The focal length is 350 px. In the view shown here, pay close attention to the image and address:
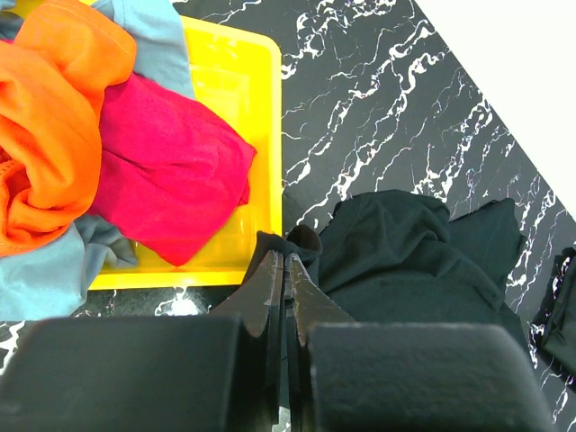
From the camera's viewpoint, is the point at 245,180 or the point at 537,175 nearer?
the point at 245,180

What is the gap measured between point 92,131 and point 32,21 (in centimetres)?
9.7

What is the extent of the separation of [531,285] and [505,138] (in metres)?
0.253

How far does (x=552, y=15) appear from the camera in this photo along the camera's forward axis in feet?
1.445

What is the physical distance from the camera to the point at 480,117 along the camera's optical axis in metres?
0.567

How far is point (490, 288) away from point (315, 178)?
310 mm

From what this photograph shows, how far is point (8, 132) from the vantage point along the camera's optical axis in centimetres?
18.9

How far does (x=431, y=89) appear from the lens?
1.732 ft

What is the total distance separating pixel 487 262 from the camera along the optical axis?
1.753ft

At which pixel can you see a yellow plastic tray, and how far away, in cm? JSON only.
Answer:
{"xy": [259, 108], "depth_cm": 37.5}

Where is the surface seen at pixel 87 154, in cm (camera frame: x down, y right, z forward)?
(-4.1, -12.6, 21.7)

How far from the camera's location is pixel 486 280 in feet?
1.624

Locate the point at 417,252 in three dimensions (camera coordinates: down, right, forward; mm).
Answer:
(44, 168, 461)

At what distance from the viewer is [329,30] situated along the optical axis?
0.461 metres

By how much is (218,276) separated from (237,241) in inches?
2.67

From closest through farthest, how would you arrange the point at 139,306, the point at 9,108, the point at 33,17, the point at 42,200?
the point at 9,108 → the point at 42,200 → the point at 33,17 → the point at 139,306

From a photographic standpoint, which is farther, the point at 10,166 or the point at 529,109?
the point at 529,109

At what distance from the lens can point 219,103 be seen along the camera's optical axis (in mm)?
389
